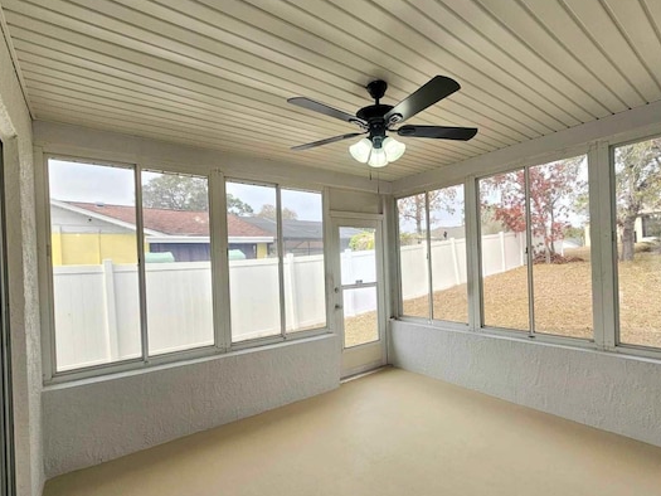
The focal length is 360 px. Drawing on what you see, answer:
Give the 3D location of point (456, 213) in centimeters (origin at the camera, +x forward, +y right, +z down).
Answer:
(414, 147, -40)

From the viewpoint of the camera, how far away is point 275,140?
3262 mm

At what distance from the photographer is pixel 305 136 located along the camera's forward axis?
3.18m

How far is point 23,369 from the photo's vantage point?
1953mm

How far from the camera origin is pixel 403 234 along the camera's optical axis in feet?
15.8

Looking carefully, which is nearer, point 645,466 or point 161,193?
point 645,466

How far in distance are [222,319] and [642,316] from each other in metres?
3.61

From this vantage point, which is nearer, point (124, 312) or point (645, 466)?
point (645, 466)

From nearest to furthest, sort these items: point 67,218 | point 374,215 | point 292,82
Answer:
point 292,82, point 67,218, point 374,215

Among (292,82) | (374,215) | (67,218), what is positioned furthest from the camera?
(374,215)

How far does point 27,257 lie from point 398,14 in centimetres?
243

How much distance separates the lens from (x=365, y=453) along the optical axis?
8.67ft

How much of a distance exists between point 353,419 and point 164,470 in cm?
156

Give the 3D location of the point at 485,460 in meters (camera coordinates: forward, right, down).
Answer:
(2.48, 1.12, 1.53)

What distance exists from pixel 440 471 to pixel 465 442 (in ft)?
1.57

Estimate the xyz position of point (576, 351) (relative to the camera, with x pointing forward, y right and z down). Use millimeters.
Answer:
(2996, 2138, 906)

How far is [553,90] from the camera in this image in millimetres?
2397

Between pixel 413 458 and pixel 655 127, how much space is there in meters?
3.07

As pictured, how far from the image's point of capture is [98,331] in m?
2.89

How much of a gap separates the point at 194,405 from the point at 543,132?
3934 mm

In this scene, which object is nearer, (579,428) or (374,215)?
(579,428)

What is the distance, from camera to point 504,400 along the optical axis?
346 cm

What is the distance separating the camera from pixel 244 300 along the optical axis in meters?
3.66
